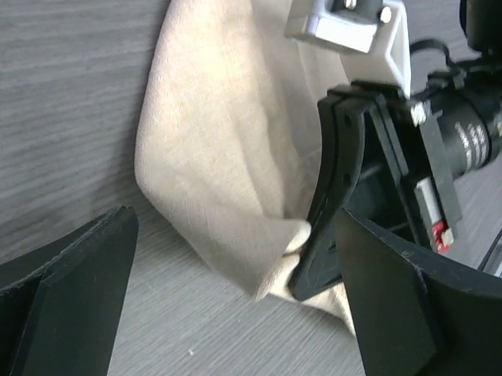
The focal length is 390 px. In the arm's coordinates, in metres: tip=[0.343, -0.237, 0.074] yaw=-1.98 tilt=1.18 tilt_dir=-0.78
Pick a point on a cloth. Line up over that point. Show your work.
Cloth: pixel (228, 145)
Where the gripper would land: (156, 223)
Gap right in the image ≈ 0.043 m
Gap up in the image ≈ 0.046 m
Image right, in the arm's axes = (cos(yaw), sin(yaw)) = (cos(-1.98), sin(-1.98)) = (-0.398, -0.917)
Image up, in the arm's axes = (-sin(yaw), cos(yaw)) = (0.917, -0.398)
Move = gap right × image right + gap up × image up = 0.043 × (-0.398, -0.917) + 0.046 × (0.917, -0.398) = (0.025, -0.058) m
New position = tip + move = (0.343, -0.237) + (0.025, -0.058) = (0.368, -0.295) m
Distance to move = √(0.025² + (-0.058)²) = 0.063 m
Lined up before the move (within 0.02 m)? 0.063 ≥ 0.02, so no
